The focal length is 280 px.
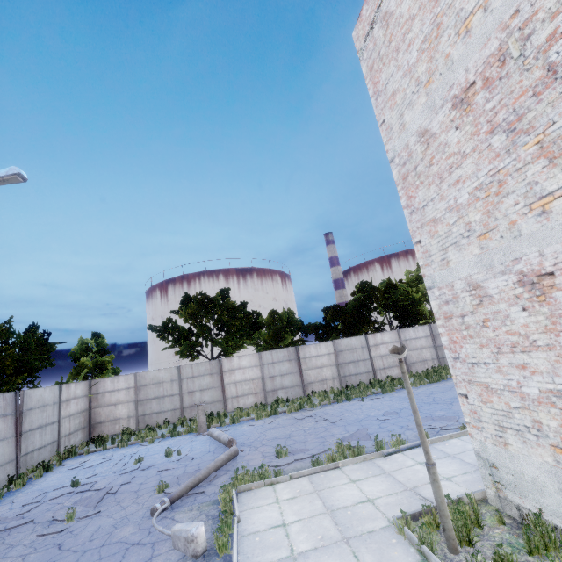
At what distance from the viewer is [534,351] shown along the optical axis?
4.43 m

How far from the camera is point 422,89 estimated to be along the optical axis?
6.07 metres

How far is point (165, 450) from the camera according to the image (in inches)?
473

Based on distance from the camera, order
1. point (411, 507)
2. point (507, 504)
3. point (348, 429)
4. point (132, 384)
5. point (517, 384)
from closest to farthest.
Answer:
1. point (517, 384)
2. point (507, 504)
3. point (411, 507)
4. point (348, 429)
5. point (132, 384)

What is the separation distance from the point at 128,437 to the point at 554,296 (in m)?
20.4

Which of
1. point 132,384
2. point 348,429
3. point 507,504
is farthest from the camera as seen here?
point 132,384

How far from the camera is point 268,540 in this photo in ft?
18.4

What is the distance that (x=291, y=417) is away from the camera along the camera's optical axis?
49.8 ft

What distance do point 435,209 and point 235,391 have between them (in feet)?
59.9

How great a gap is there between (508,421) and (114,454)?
16.3 metres

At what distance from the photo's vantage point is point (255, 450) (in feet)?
36.0

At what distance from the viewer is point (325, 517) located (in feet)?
19.8

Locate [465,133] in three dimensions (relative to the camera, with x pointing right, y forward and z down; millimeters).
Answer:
(3402, 5172, -2723)

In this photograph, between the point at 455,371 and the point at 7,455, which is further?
the point at 7,455

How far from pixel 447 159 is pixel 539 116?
1694 millimetres

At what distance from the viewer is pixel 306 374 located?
21.2m

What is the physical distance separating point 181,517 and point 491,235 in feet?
30.6

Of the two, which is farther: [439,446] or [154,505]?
[439,446]

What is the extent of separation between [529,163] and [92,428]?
953 inches

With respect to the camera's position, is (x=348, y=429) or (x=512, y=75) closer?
(x=512, y=75)

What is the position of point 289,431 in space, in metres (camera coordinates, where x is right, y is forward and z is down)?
(0.38, 12.84, 6.88)

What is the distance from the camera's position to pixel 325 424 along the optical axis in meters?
13.0

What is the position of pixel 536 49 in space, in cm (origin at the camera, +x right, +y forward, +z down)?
(357, 394, -324)
